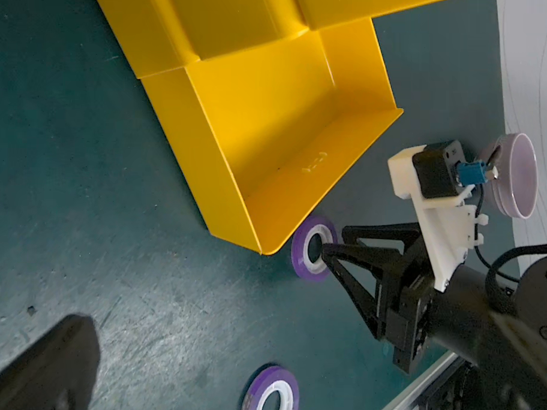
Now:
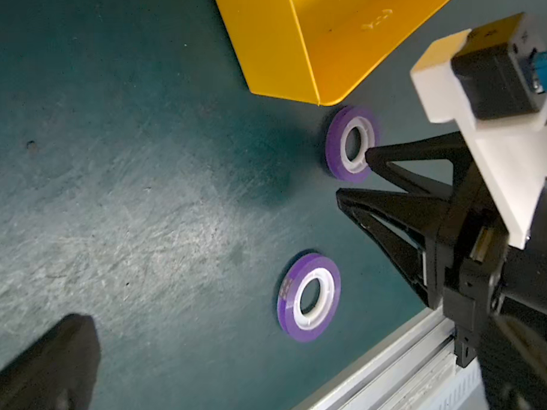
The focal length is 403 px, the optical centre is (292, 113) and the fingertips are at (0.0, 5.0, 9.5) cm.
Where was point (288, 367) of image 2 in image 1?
out of view
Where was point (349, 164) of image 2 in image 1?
[311, 266]
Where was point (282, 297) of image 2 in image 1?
out of view
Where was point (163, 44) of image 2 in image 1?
[137, 208]
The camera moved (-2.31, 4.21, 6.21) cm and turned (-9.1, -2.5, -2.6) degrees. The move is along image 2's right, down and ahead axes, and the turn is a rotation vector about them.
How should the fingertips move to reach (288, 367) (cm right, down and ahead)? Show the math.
In image 1: out of view, so can't triangulate
Estimated depth ~ 27.2 cm
Right of the camera ~ -0.3 cm
Down from the camera ~ 16.1 cm
Offset = (right, down, depth) - fingertips = (-0.3, 16.1, 27.2) - (0.0, 5.0, 9.5) = (-0.3, 11.1, 17.7) cm
Would closing now pinch that exact spot? no
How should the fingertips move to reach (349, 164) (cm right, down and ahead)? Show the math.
In image 1: (311, 266)
Lens distortion: small, but non-square pixels can throw off triangulation
Estimated depth ~ 28.7 cm
Right of the camera ~ 4.1 cm
Down from the camera ~ 3.4 cm
Offset = (right, down, depth) - fingertips = (4.1, 3.4, 28.7) - (0.0, 5.0, 9.5) = (4.1, -1.6, 19.2) cm
Would closing now pinch that exact spot? no
